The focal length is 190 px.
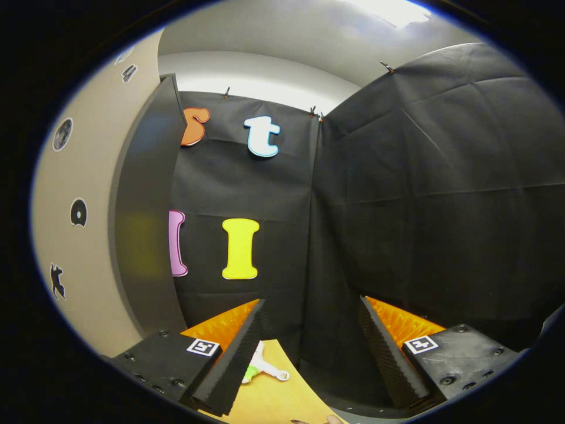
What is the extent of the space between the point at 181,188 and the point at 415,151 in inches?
33.78

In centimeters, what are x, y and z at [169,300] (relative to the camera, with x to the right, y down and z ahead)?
(-35.1, 28.8, 43.1)

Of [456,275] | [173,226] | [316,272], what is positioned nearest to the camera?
[456,275]

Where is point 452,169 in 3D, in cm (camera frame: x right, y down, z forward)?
(41.0, -12.5, 31.4)

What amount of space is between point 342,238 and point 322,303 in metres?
0.378

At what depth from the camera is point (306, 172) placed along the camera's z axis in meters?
0.915

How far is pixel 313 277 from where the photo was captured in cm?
82.9

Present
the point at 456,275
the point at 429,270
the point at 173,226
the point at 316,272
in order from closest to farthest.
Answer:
the point at 456,275 < the point at 429,270 < the point at 173,226 < the point at 316,272

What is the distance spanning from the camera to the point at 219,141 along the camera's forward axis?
77.7 cm

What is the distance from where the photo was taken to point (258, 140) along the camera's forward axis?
0.839 meters

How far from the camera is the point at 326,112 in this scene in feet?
3.462

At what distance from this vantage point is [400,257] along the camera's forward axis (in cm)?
44.2

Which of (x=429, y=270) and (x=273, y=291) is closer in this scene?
(x=429, y=270)

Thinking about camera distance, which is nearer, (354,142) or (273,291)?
(354,142)

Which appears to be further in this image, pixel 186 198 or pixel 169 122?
pixel 186 198

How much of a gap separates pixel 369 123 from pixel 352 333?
0.931 meters

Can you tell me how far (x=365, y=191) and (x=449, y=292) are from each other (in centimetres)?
45.3

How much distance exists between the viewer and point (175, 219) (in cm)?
67.2

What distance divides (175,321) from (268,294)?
1.585 ft

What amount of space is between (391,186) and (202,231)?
72.6 centimetres

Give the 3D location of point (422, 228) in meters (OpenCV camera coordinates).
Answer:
(0.361, 0.048, 0.390)

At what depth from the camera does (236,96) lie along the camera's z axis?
2.705 feet

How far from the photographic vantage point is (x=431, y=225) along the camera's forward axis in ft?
1.200
